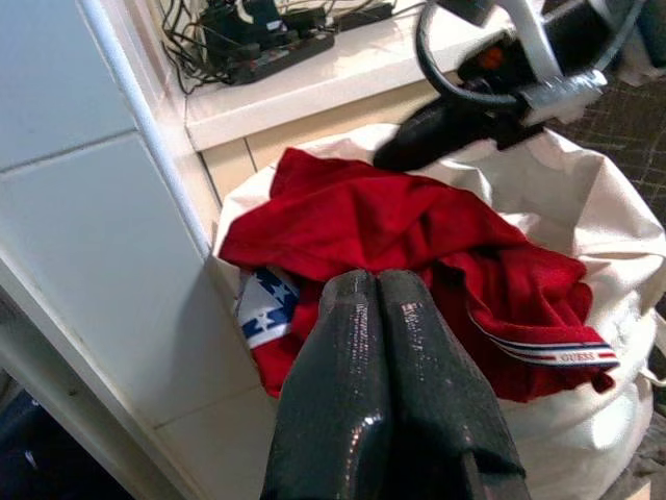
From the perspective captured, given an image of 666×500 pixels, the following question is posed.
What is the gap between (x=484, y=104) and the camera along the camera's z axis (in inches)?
7.64

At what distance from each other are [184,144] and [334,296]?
405 millimetres

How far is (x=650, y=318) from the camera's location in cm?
30.2

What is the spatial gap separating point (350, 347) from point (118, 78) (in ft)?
0.897

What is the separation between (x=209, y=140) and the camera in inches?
21.00

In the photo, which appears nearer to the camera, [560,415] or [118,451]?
[560,415]

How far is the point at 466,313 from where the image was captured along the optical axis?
0.220m

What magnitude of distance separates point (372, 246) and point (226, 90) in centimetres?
53.9

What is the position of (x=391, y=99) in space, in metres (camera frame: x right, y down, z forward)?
(0.080, -0.222, 0.596)

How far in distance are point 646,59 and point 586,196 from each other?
0.610 ft

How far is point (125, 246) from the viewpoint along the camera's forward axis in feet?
1.044

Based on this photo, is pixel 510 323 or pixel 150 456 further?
pixel 150 456

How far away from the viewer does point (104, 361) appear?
0.367 m

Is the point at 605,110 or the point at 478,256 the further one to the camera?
the point at 605,110

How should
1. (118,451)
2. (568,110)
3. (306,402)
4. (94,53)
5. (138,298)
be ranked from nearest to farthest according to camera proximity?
(306,402) → (568,110) → (94,53) → (138,298) → (118,451)

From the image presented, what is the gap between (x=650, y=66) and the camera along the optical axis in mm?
196

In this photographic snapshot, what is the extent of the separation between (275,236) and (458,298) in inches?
4.41

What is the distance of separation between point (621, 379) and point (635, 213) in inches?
4.77

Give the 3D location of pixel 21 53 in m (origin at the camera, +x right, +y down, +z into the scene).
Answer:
(-0.182, -0.117, 0.240)

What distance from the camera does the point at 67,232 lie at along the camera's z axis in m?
0.298

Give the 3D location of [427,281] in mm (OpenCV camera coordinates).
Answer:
(51, 15, 233)

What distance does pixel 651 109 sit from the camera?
0.446 m

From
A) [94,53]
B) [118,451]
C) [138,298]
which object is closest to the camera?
[94,53]
